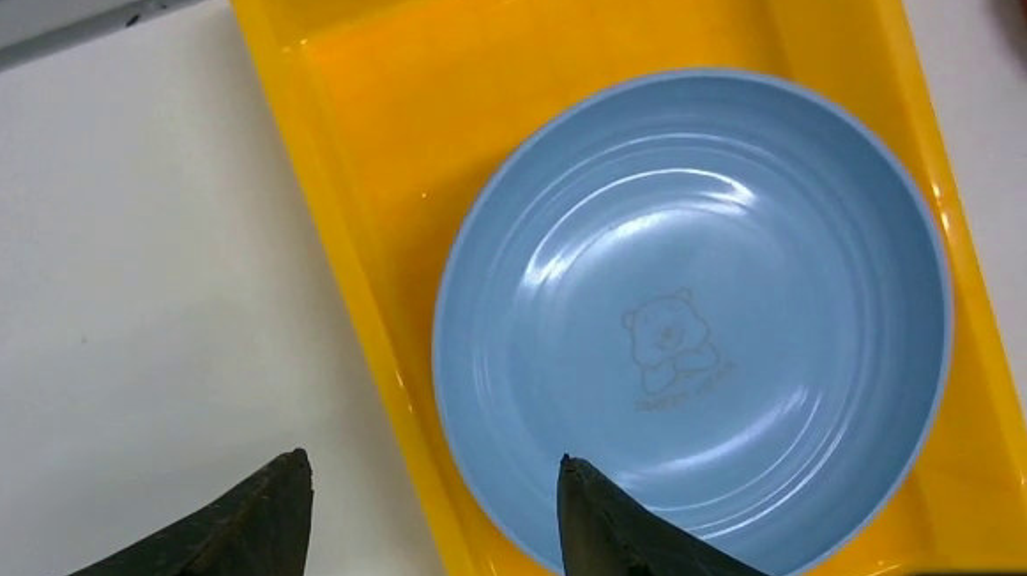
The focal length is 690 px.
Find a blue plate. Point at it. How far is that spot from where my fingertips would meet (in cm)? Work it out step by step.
Where the fingertips would meet: at (438, 472), depth ≈ 14.9 cm
Blue plate: at (693, 317), depth ≈ 28.1 cm
Forward = object depth - fingertip depth = 28.1 - 14.9 = 13.2 cm
Right of the fingertips ≈ 9.8 cm
Down from the fingertips ≈ -4.7 cm
Total distance = sqrt(forward^2 + right^2 + down^2) = sqrt(13.2^2 + 9.8^2 + (-4.7)^2) = 17.1 cm
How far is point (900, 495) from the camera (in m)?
0.34
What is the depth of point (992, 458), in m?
0.29
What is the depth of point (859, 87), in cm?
28.7
